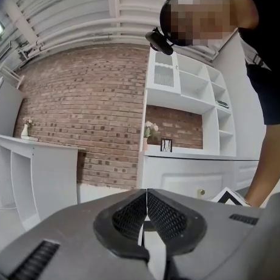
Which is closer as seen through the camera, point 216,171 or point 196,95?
point 216,171

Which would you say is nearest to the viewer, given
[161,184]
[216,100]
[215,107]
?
[161,184]

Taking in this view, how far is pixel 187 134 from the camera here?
1.014 m

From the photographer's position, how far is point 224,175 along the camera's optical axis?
28.1 centimetres

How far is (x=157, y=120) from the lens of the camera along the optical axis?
1.011 meters

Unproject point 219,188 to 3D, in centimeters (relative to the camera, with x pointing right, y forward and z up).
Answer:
(32.5, 27.2, -20.4)

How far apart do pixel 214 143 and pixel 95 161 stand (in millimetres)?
1226

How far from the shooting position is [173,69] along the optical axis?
29.30 inches

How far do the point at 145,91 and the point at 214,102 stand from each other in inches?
28.45

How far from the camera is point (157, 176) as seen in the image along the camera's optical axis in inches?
10.55

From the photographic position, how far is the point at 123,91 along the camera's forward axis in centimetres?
103.4

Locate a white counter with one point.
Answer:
(31,169)

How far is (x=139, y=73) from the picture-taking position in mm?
1082

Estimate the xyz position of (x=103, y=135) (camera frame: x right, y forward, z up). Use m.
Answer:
(-0.387, 0.952, 0.043)

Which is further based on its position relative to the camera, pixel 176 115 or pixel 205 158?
pixel 176 115

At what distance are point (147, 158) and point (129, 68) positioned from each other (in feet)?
4.412

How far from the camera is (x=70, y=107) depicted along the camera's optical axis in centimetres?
97.2

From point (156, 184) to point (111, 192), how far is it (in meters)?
0.814
